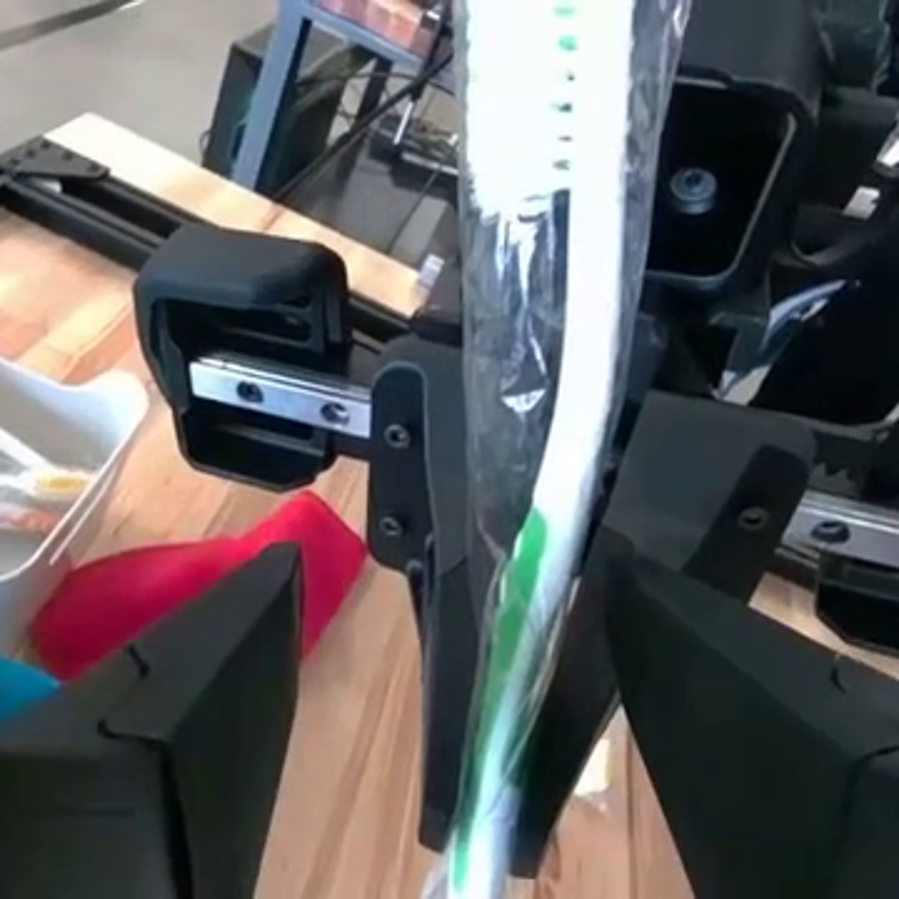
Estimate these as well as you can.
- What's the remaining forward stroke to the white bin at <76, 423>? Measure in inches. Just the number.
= 10.6
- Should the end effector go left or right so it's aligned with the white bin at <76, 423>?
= left
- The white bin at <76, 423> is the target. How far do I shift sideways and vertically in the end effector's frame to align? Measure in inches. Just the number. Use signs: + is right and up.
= (-6.2, -2.4)
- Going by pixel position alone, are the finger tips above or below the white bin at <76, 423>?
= below
